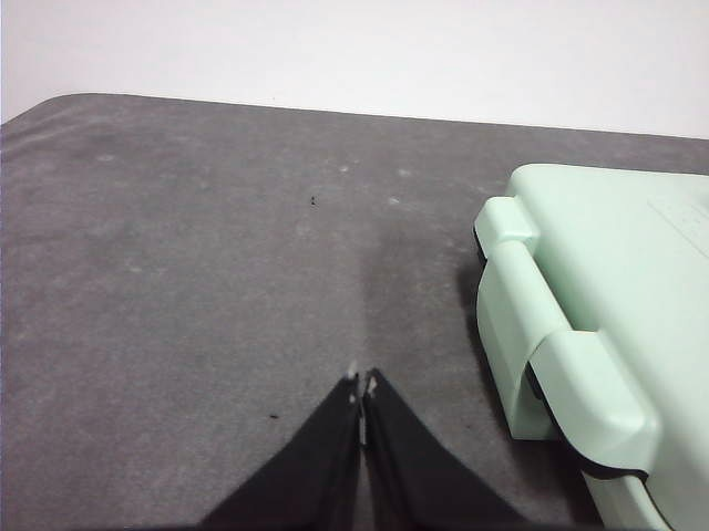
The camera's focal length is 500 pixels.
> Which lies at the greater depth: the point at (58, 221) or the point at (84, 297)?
It's the point at (58, 221).
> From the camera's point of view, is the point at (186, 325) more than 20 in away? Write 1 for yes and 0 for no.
0
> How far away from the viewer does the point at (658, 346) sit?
Close to 7.4 in.
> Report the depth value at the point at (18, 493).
8.1 in.
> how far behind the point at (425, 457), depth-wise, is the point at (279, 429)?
Around 6.4 in, I think.
